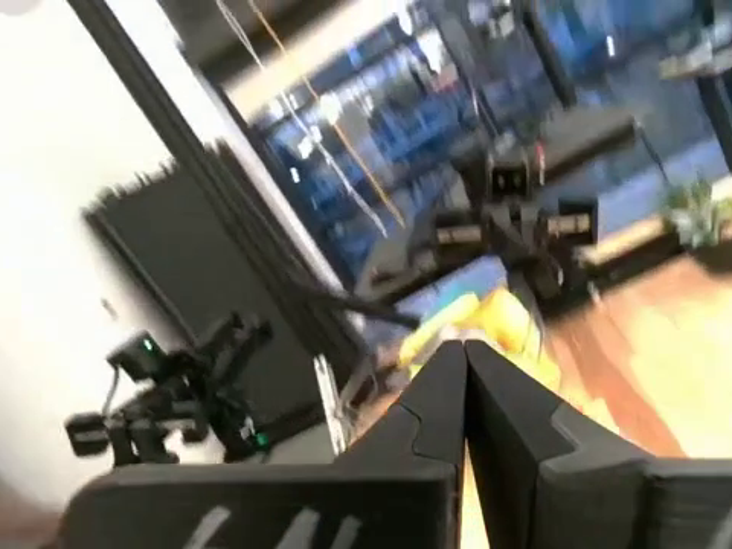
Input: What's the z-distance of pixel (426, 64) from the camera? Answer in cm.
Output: 346 cm
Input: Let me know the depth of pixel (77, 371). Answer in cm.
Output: 292 cm
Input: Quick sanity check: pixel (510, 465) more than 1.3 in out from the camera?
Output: yes
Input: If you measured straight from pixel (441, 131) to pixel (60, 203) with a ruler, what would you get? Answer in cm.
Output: 247 cm
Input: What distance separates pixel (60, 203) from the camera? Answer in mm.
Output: 3115 mm
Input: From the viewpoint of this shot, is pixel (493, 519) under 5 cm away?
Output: no
